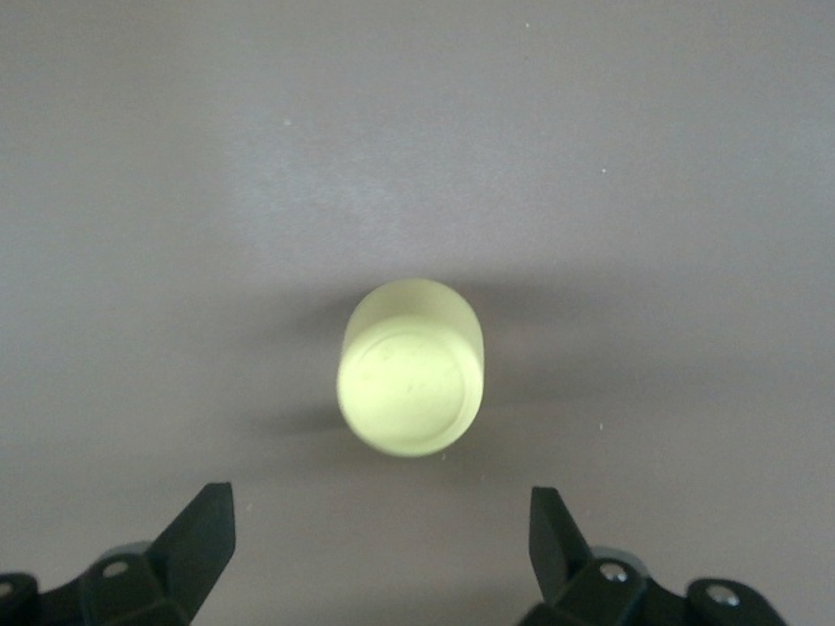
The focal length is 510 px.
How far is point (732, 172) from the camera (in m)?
0.260
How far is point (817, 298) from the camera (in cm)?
26.9
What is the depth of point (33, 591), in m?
0.115
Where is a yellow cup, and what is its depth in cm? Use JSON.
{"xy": [410, 369], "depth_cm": 19.1}
